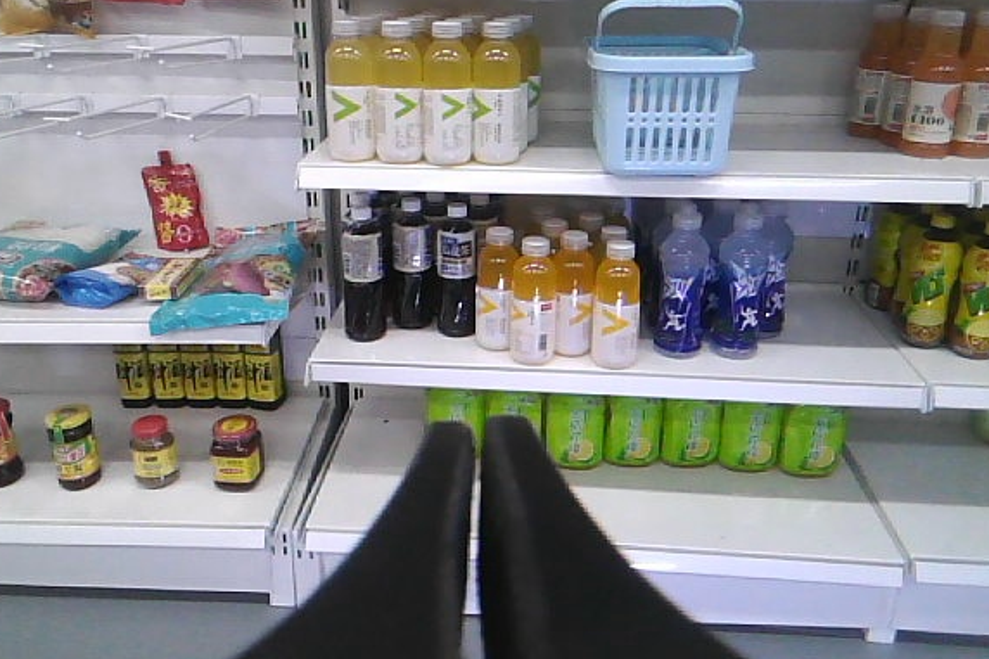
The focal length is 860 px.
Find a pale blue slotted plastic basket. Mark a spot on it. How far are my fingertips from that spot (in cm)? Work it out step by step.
Where the fingertips would meet: pixel (480, 479), depth ~ 12.0 cm
Pale blue slotted plastic basket: pixel (663, 87), depth ~ 104.6 cm
Forward = object depth - fingertip depth = 104.6 - 12.0 = 92.6 cm
Right of the fingertips ~ 22.5 cm
Down from the fingertips ~ -24.7 cm
Total distance = sqrt(forward**2 + right**2 + down**2) = sqrt(92.6**2 + 22.5**2 + (-24.7)**2) = 98.4 cm
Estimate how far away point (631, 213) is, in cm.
138.8
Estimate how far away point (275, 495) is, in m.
1.362
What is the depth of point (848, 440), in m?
1.532
